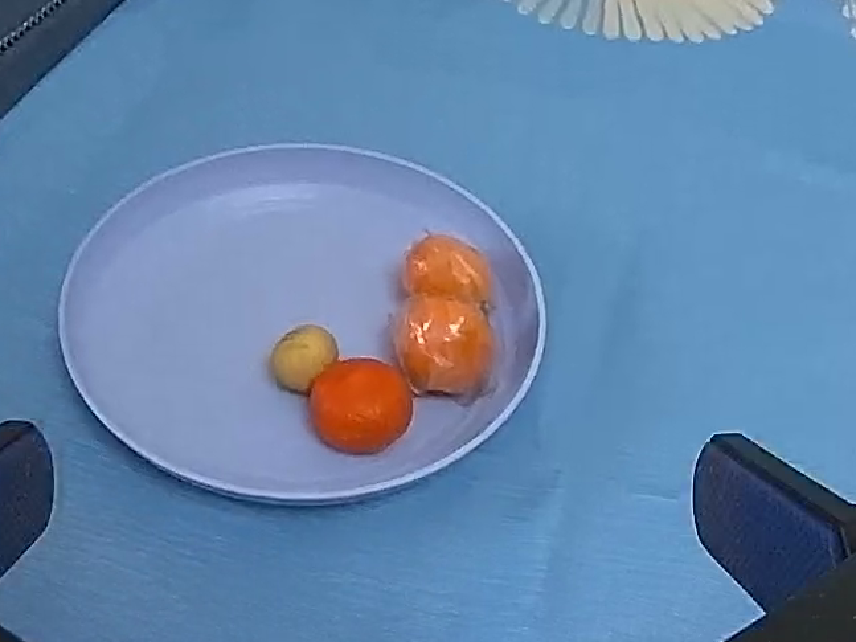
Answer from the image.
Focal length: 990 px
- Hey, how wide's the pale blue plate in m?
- ~0.197 m.
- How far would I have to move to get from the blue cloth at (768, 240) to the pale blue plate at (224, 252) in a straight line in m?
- ~0.267 m.
